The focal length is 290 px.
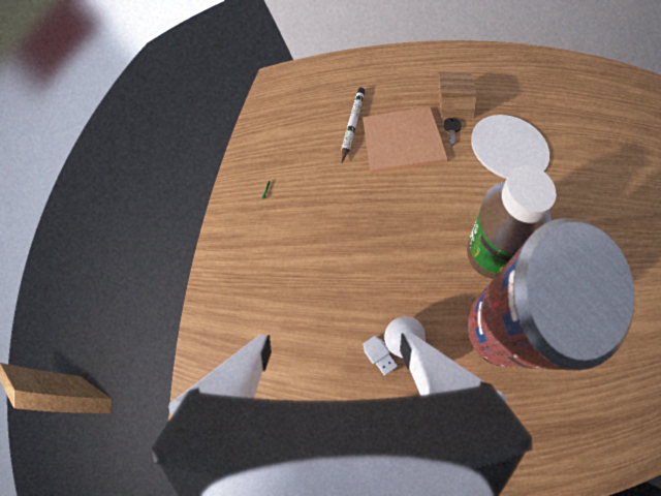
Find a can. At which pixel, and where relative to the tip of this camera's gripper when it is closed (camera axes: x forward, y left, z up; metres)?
[556,301], offset (-0.051, -0.084, 0.027)

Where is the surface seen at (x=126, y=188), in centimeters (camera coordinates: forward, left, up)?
(175.7, 150.8, 43.9)

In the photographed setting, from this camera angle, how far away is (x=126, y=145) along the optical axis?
2.052 metres

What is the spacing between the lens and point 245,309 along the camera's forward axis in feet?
0.860

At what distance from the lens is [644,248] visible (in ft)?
0.536

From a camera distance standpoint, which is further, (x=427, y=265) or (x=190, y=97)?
(x=190, y=97)

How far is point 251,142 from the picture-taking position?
346mm

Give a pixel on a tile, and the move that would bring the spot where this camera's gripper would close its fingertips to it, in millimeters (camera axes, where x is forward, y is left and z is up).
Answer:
(403, 140), offset (136, -71, 157)

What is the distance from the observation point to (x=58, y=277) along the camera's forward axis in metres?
1.755

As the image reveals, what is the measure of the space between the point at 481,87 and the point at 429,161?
0.469 ft

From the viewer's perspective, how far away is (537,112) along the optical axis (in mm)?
248

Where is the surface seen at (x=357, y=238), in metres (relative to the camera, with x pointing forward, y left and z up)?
(0.256, -0.024, 0.009)

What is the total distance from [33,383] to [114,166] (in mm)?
1876

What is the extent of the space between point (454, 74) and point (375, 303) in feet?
0.813

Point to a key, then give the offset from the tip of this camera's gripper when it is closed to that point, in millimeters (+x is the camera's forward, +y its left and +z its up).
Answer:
[451, 128], offset (127, -123, 171)

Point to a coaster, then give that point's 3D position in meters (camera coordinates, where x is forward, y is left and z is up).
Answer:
(508, 145), at (0.241, -0.178, 0.102)

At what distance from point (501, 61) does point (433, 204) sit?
256 mm

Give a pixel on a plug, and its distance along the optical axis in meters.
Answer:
(379, 354), 0.205 meters

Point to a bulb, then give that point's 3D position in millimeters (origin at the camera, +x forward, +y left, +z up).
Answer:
(402, 327), at (191, -49, -54)

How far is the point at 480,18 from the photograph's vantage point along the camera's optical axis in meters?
0.398

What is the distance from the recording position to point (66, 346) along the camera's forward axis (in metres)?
1.425

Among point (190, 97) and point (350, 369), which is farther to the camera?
point (190, 97)

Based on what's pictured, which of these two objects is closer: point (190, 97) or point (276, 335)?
point (276, 335)
